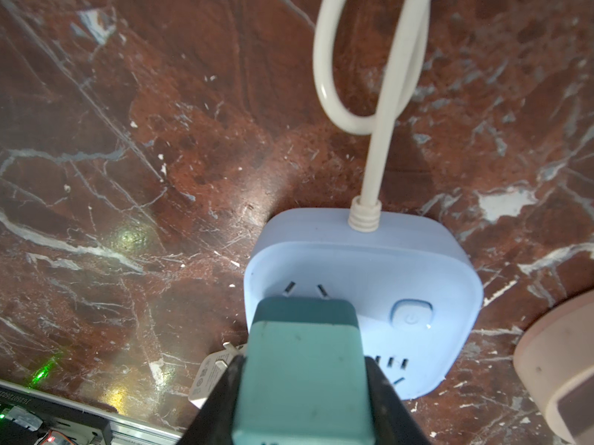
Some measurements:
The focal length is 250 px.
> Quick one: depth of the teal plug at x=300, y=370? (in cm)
The depth is 7.7 cm.
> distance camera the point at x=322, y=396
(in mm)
Around 71 mm.
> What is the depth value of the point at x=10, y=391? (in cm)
I'd estimate 27.6 cm.
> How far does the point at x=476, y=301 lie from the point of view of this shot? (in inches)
I'd estimate 3.8 in.
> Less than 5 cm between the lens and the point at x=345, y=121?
nope
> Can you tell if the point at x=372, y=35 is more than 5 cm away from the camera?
yep
